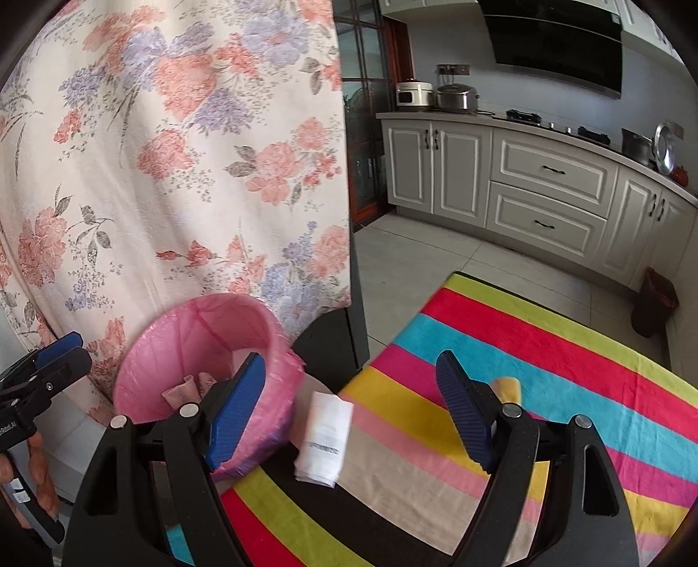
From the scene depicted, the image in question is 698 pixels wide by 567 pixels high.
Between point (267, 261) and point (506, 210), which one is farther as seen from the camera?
point (506, 210)

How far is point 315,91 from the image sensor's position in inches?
15.81

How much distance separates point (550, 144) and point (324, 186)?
4.204ft

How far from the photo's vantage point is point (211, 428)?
6.6cm

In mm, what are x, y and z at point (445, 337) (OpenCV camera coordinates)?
(124, 65, 330)

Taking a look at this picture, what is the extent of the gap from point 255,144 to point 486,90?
191.5 centimetres

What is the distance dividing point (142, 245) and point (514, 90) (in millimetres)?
2138

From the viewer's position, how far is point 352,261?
0.69m

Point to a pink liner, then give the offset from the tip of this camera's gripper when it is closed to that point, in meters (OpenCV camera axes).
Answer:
(175,340), offset (-0.269, 0.045, 0.213)

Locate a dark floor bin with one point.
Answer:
(655, 301)

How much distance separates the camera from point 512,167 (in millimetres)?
1182

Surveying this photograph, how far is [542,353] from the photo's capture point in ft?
0.91

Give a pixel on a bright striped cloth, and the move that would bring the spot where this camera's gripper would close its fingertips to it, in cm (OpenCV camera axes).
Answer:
(545, 375), offset (23.9, 7.2, 12.4)

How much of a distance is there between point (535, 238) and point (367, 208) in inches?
49.17

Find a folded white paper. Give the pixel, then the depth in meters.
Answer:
(325, 441), 0.225 meters

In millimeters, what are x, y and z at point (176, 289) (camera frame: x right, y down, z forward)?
(-280, 2, 367)

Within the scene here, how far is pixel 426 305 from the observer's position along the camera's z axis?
38.4 cm

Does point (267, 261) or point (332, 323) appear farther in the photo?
point (332, 323)

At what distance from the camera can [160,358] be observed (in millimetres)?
321

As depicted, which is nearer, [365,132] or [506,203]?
[506,203]

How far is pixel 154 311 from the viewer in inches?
13.88
